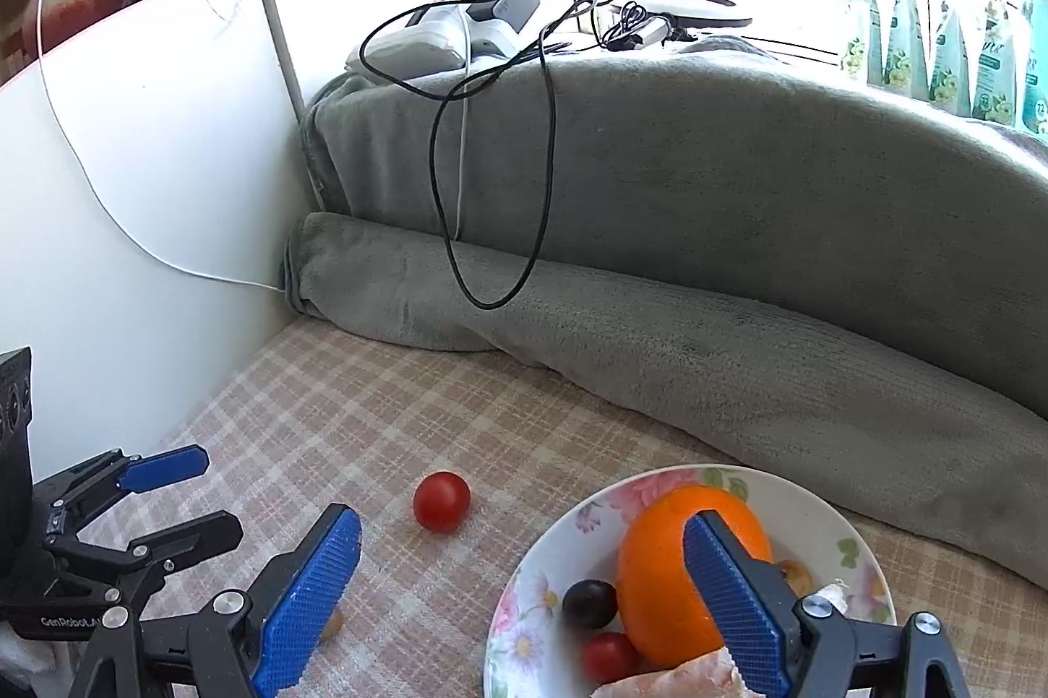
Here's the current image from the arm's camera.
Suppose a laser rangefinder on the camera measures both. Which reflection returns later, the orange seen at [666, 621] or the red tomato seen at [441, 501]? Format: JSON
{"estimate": "the red tomato"}

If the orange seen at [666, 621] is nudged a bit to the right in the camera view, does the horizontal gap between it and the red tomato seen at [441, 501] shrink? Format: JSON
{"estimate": "no"}

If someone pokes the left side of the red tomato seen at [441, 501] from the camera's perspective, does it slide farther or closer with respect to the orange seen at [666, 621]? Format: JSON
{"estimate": "closer"}

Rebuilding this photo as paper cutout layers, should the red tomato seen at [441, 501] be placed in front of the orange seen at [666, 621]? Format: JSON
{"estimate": "no"}

